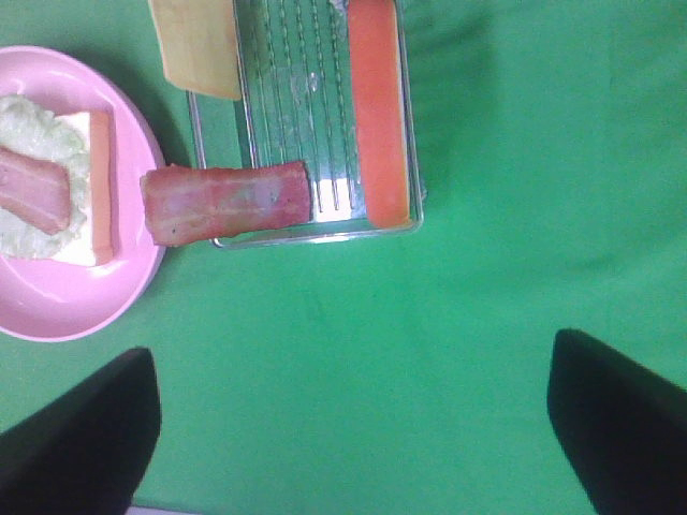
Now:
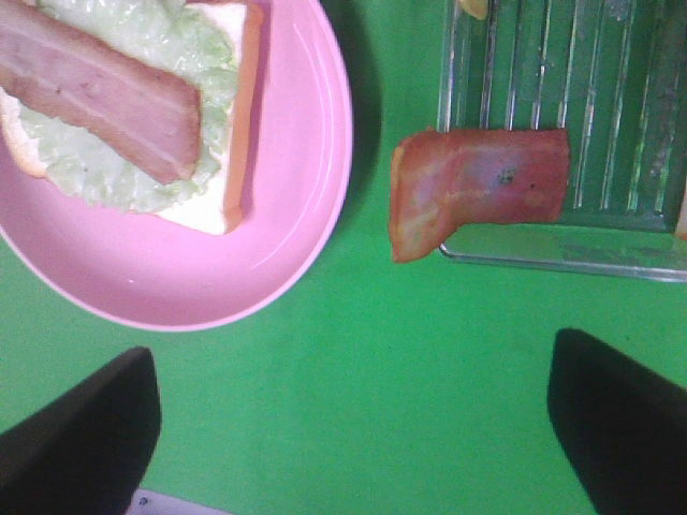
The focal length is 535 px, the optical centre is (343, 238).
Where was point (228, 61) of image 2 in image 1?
[82, 148]
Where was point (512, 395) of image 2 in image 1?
[315, 354]
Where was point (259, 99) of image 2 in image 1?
[113, 171]
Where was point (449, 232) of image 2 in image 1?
[223, 233]
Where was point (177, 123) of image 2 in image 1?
[55, 193]
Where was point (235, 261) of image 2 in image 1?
[113, 286]
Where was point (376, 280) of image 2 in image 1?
[211, 285]
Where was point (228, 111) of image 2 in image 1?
[87, 179]
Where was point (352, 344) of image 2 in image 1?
[204, 336]
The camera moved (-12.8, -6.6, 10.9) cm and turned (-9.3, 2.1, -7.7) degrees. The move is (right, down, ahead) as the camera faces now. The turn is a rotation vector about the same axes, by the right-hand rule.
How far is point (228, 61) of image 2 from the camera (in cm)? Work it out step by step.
Same point in image 1: (82, 148)
Lens distortion: small
With the camera's turn undone = (82, 148) rotated by (9.3, -2.1, 7.7) degrees = (66, 14)
Shift in x = 66 - 228 = -162 px
Pixels from centre = 66 - 343 = -277 px
Depth = (focal length * move right - pixels from centre * move ahead) / shift = (535 * (-12.8) - (-277) * 10.9) / (-162) = (-6848 - (-3019.3)) / (-162) = -3828.7 / (-162) = 23.6 cm
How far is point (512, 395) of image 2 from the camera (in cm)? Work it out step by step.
Same point in image 1: (315, 354)
Lens distortion: small
With the camera's turn undone = (315, 354) rotated by (9.3, -2.1, 7.7) degrees = (287, 260)
Shift in x = 287 - 512 = -225 px
Pixels from centre = 287 - 343 = -56 px
Depth = (focal length * move right - pixels from centre * move ahead) / shift = (535 * (-12.8) - (-56) * 10.9) / (-225) = (-6848 - (-610.4)) / (-225) = -6237.6 / (-225) = 27.7 cm
